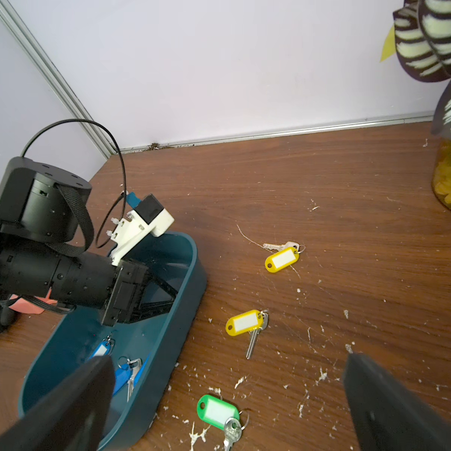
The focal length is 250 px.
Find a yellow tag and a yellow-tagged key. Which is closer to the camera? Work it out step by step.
Yellow tag: at (286, 257), depth ~ 35.4 cm
Yellow-tagged key: at (243, 323), depth ~ 32.0 cm
Depths: 32.0 < 35.4
Closer to the camera: yellow-tagged key
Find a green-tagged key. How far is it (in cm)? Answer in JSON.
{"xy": [215, 410], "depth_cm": 27.1}
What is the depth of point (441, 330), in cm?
24.7
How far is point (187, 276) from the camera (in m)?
0.32
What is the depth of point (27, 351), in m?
0.44
